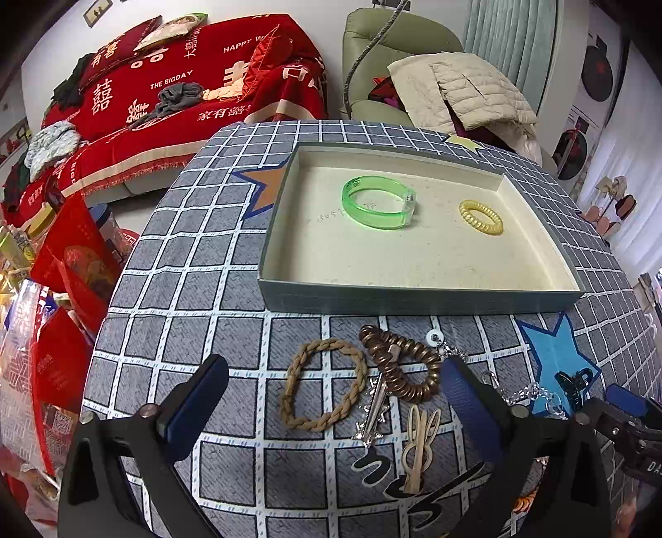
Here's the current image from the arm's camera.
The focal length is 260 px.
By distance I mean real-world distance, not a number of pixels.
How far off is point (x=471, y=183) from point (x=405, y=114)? 22.3 in
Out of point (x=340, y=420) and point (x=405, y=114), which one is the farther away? point (x=405, y=114)
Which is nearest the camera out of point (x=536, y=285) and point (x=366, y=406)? point (x=366, y=406)
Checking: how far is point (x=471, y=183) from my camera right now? 11.8 in
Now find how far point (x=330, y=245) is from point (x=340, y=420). 5.5 in
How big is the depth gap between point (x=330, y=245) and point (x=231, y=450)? 4.0 in
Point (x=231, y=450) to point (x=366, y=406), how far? 3.3 in
